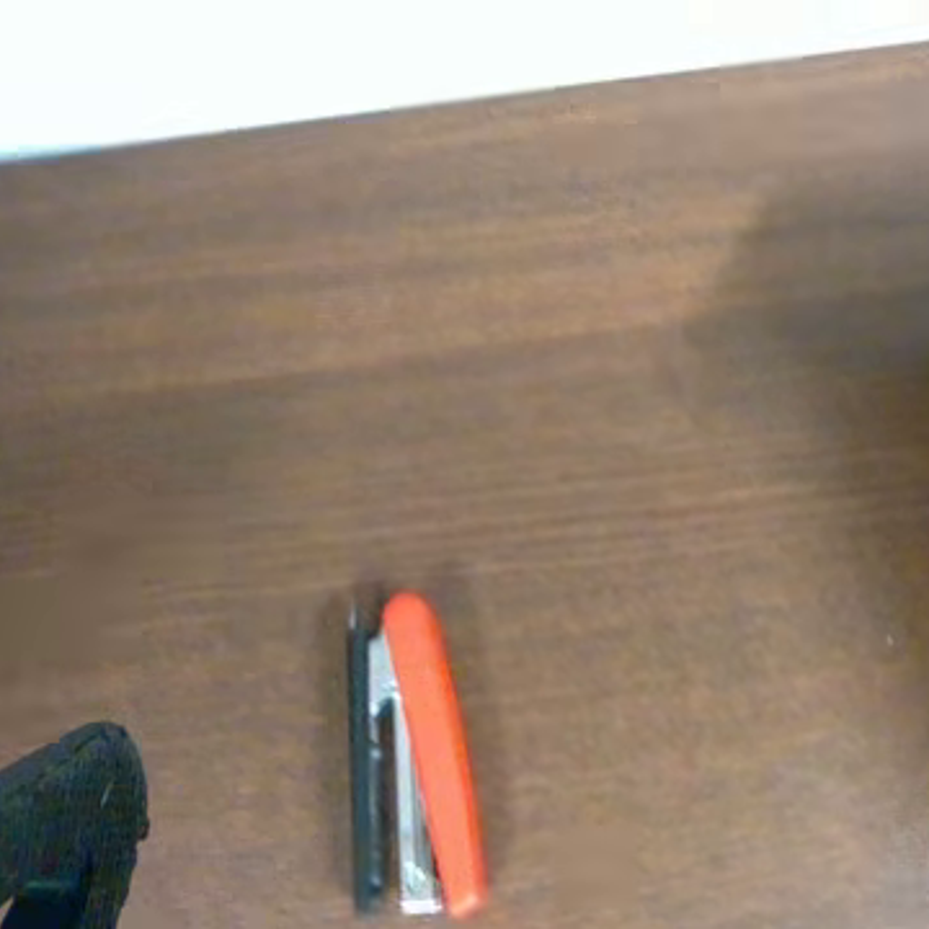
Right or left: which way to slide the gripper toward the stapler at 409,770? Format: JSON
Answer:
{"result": "left"}
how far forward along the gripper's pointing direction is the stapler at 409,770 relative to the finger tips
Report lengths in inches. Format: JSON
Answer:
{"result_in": 5.4}
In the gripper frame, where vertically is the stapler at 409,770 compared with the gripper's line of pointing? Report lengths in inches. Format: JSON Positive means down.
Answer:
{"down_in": 5.6}
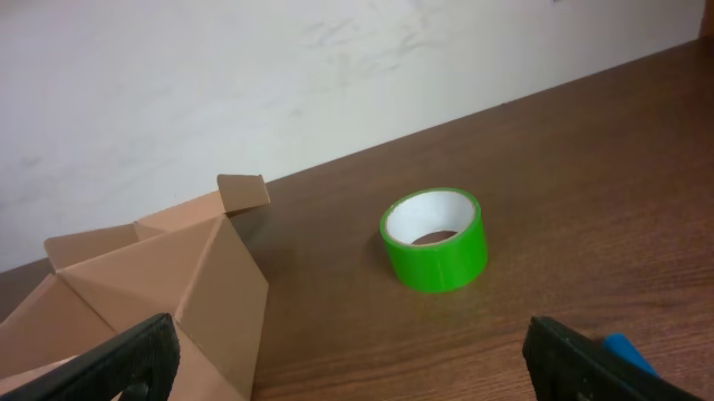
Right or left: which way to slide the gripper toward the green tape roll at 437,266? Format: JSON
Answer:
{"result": "right"}
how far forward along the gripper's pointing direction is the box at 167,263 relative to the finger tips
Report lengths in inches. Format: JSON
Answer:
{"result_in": 9.0}
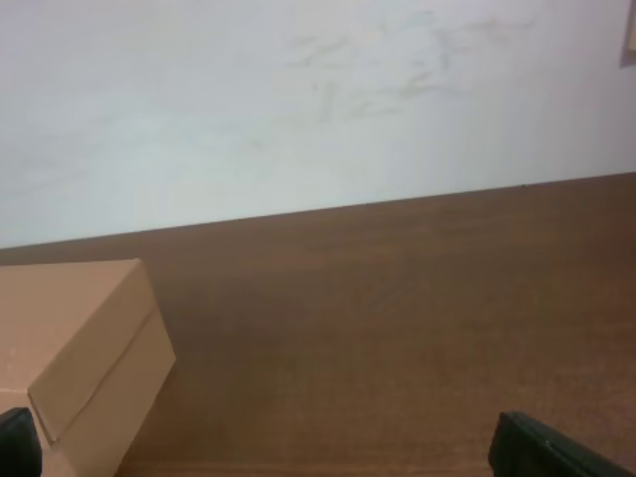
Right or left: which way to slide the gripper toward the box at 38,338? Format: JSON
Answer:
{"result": "left"}
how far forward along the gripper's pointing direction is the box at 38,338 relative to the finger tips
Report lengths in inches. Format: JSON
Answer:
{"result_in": 6.3}
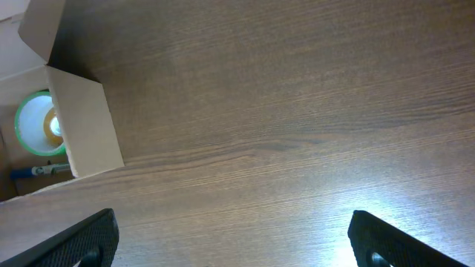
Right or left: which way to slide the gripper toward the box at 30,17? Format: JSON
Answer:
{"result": "left"}
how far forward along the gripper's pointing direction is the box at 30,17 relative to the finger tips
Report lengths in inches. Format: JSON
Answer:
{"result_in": 9.3}
